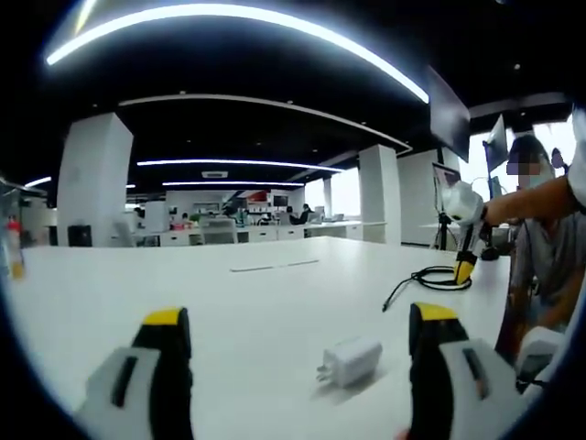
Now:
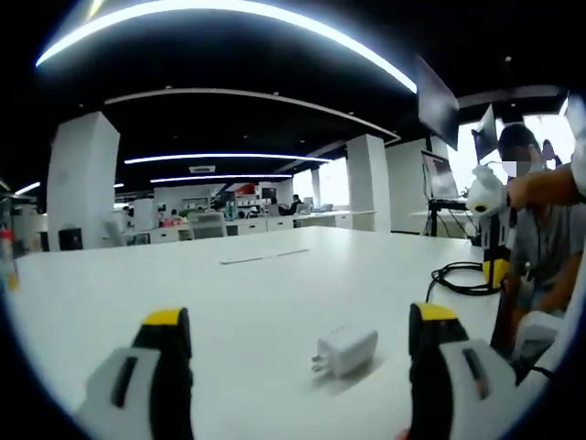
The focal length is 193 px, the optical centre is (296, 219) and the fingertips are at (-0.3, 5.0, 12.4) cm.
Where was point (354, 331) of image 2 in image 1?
[359, 343]
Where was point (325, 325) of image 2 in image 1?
[330, 338]
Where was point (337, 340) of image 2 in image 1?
[342, 351]
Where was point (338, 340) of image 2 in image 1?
[343, 352]
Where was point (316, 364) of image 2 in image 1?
[321, 374]
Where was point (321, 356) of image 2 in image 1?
[326, 366]
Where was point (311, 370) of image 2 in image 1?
[316, 380]
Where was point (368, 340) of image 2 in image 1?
[372, 352]
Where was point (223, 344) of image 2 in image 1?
[229, 351]
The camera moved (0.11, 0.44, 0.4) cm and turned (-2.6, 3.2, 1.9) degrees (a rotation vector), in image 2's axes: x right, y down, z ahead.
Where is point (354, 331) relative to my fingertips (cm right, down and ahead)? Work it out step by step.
Same point in image 1: (359, 343)
Lens distortion: too large to triangulate
Depth by eye ≈ 14.1 cm
Right of the camera ≈ 5.1 cm
Down from the camera ≈ 9.7 cm
From the fingertips = (right, down, depth) - fingertips = (5.1, 9.7, 14.1) - (-0.3, 5.0, 12.4) = (5.4, 4.7, 1.7) cm
Would closing now pinch that exact spot? no
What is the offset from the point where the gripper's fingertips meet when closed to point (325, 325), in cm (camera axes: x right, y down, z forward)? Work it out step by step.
Same point in image 1: (330, 338)
Lens distortion: too large to triangulate
Depth by eye ≈ 21.1 cm
Right of the camera ≈ 3.6 cm
Down from the camera ≈ 13.2 cm
From the fingertips = (right, down, depth) - fingertips = (3.6, 13.2, 21.1) - (-0.3, 5.0, 12.4) = (3.9, 8.2, 8.7) cm
Would closing now pinch that exact spot? no
